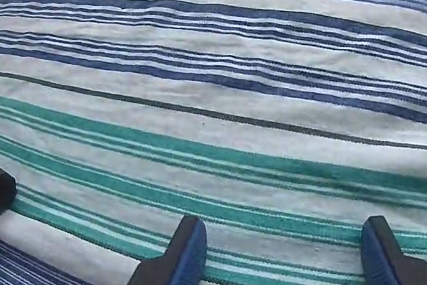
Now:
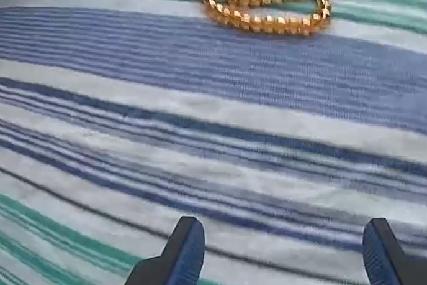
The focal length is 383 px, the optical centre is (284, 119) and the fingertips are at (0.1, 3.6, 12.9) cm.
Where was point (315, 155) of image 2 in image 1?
[318, 26]
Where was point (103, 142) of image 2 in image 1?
[101, 30]
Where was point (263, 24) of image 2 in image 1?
out of view
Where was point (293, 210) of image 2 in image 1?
[299, 71]
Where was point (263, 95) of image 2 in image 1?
out of view
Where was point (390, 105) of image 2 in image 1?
out of view
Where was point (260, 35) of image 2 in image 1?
out of view
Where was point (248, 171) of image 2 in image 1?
[251, 41]
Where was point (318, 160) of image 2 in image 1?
[322, 30]
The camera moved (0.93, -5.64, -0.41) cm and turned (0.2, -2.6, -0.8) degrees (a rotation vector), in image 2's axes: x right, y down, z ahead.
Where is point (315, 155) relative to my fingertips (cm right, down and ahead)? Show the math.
Same point in image 1: (318, 26)
Lens distortion: small
Without the rotation = (318, 26) rotated by (-0.2, 2.6, 0.8) degrees = (337, 28)
Shift in y = 28 − 155 = -127 px
Pixels from centre = 28 − 119 = -91 px
Depth = (focal length × move down − pixels from centre × move ahead) ÷ shift = (383 × (-5.64) − (-91) × (-0.41)) ÷ (-127) = (-2160.12 − 37.31) ÷ (-127) = -2197.43 ÷ (-127) = 17.3 cm
Right of the camera = (x − centre x) × depth ÷ focal length = (315 − 284) × 17.3 ÷ 383 = 1.4 cm
Down from the camera = (y − centre y) × depth ÷ focal length = (155 − 119) × 17.3 ÷ 383 = 1.6 cm
Offset = (right, down, depth) − fingertips = (1.4, 1.6, 17.3) − (0.1, 3.6, 12.9) = (1.3, -2.0, 4.4) cm
Between the fingers? no
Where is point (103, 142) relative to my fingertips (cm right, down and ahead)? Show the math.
Same point in image 1: (101, 30)
Lens distortion: too large to triangulate
Estimated depth ≈ 17.9 cm
Right of the camera ≈ -9.2 cm
Down from the camera ≈ 1.1 cm
Offset = (right, down, depth) − fingertips = (-9.2, 1.1, 17.9) − (0.1, 3.6, 12.9) = (-9.3, -2.5, 5.0) cm
Between the fingers? no
